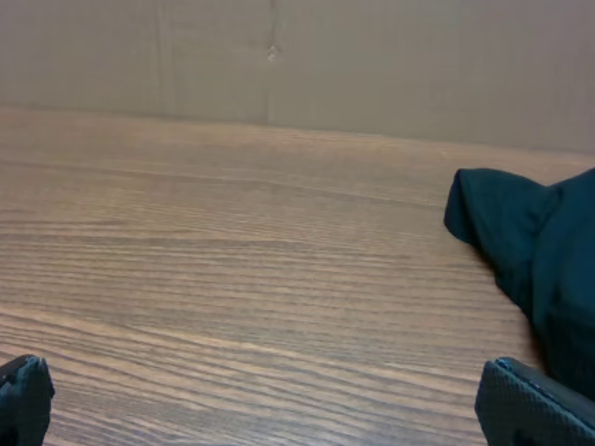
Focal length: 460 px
I'd like to know how much farther the brown cardboard wall located at 268,31 is than the point at 323,292 from where the camera is. A rough figure will do. Answer in a sentence. -> I'd say 207mm.
Is the point at 159,167 less than 1000mm from the camera? -> Yes.
Can you measure the brown cardboard wall located at 268,31 to the point at 323,292? A rough figure will do. Tell me briefly. -> approx 364mm
